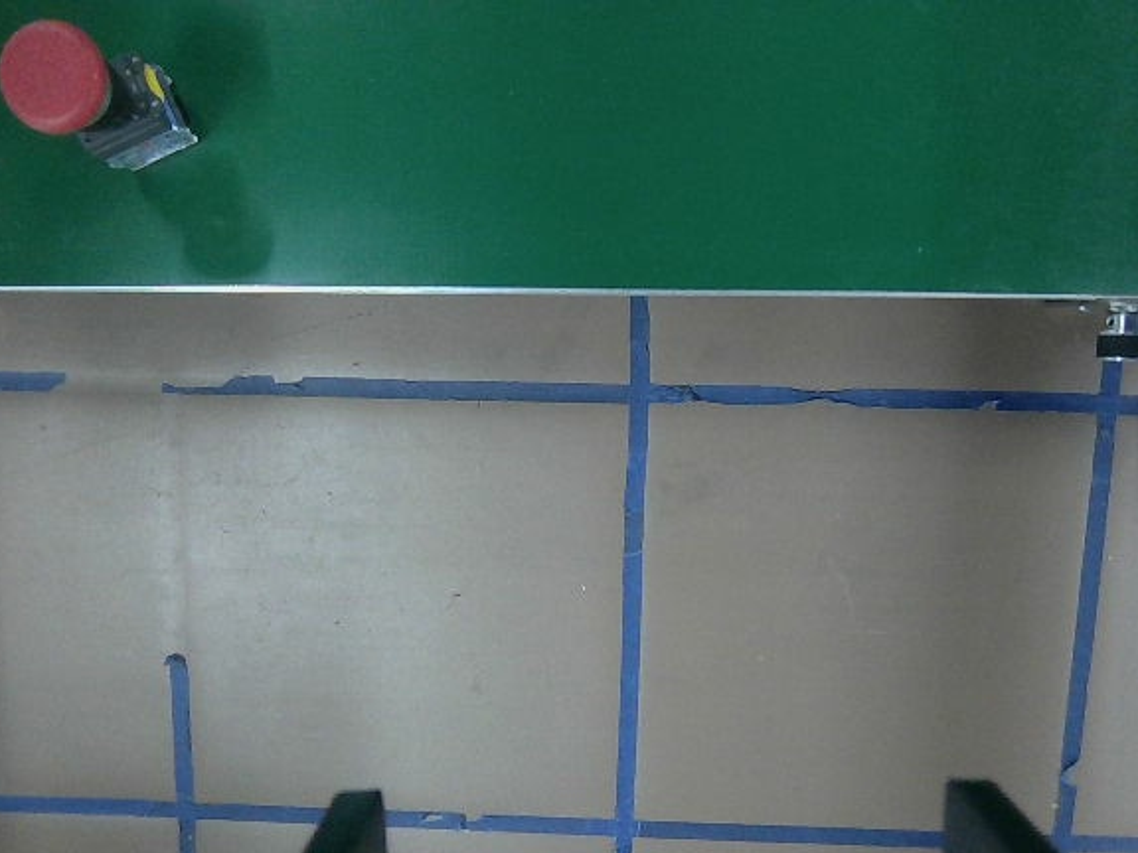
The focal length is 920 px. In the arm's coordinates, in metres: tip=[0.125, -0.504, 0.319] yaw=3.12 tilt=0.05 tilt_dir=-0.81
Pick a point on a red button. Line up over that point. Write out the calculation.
Red button: at (54, 70)
Where the gripper would land: (638, 537)
Offset right in the image ≈ -0.214 m
Offset up in the image ≈ 0.199 m
Image right, in the arm's axes = (cos(yaw), sin(yaw)) = (cos(3.12), sin(3.12)) = (-1.000, 0.022)
Image up, in the arm's axes = (-sin(yaw), cos(yaw)) = (-0.022, -1.000)
Move = offset right × image right + offset up × image up = -0.214 × (-1.000, 0.022) + 0.199 × (-0.022, -1.000) = (0.210, -0.204) m
New position = tip + move = (0.125, -0.504) + (0.210, -0.204) = (0.335, -0.708) m
Length of the move = √(0.210² + (-0.204)²) = 0.293 m
Lined up already (within 0.02 m)? 0.293 ≥ 0.02, so no
